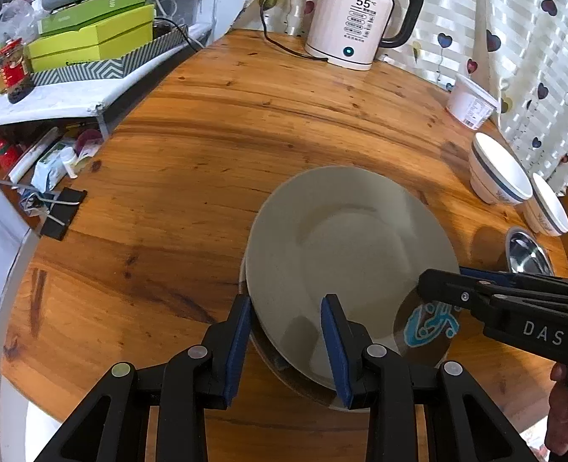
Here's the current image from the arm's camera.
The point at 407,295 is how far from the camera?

Roughly 6.0 inches.

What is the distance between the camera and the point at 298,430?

Roughly 4.7 inches.

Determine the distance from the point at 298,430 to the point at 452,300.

Roughly 4.6 inches.

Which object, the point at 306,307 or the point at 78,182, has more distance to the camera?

The point at 78,182.

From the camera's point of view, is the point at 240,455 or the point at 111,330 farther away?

The point at 111,330.

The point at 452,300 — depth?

Roughly 4.9 inches.

